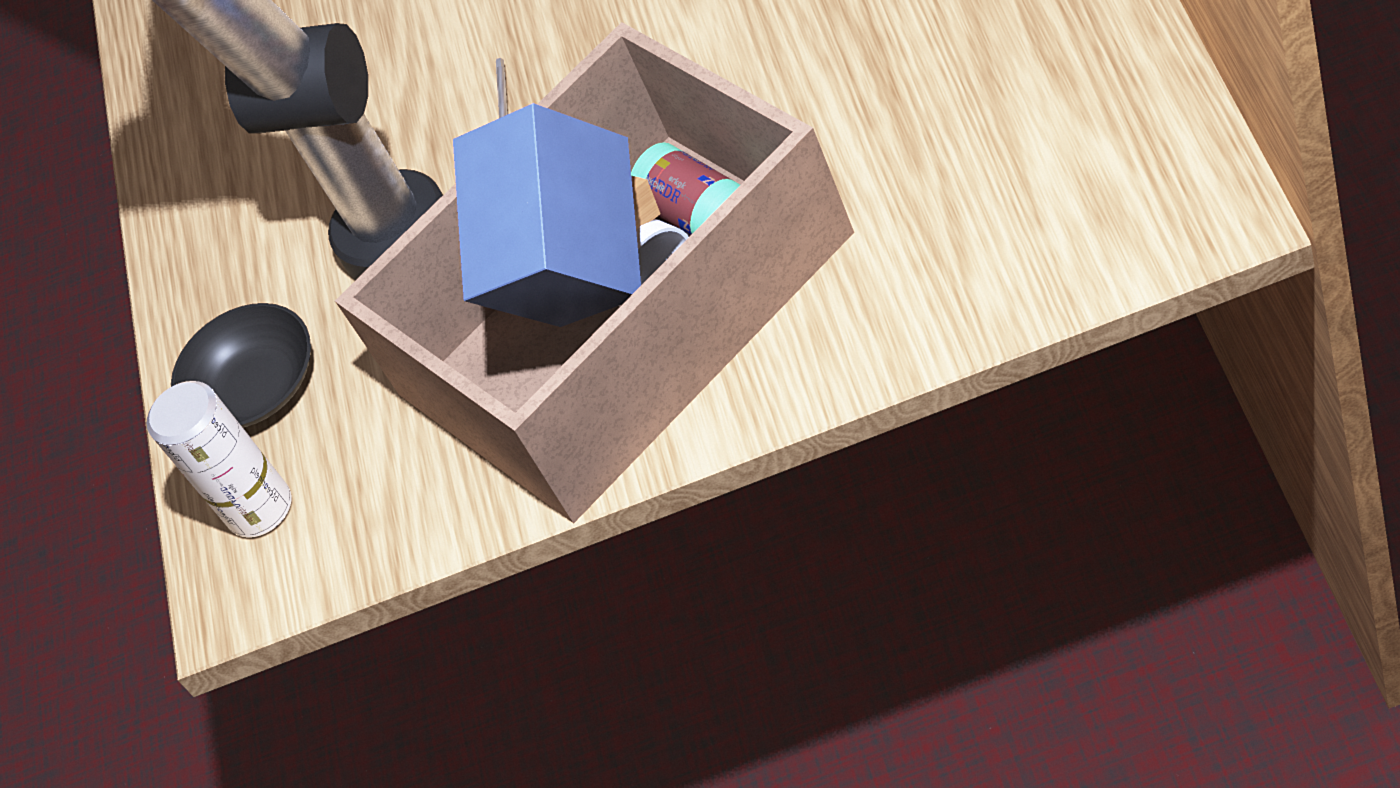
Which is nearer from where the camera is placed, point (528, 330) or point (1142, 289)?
point (1142, 289)

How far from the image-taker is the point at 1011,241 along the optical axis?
1.777 m

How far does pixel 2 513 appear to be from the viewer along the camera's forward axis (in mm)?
2846

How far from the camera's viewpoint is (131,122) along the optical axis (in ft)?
6.974

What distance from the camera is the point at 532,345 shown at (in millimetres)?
1849

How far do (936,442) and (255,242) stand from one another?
2.667 ft

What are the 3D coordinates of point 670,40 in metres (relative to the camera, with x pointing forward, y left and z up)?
(1.992, 0.024, 0.282)

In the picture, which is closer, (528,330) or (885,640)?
(528,330)

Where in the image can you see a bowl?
[248,359]

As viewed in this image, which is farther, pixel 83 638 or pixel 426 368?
pixel 83 638

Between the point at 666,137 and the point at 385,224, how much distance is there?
0.743 ft

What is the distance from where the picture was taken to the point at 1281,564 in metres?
2.335

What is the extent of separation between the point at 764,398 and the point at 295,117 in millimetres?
390

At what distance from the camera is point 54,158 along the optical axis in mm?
3165

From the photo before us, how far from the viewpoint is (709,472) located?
174.1 cm

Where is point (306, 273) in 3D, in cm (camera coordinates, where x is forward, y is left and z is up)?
(196.4, 31.0, 9.5)

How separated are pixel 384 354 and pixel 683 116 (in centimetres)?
29.2

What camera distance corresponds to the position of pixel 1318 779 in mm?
2205
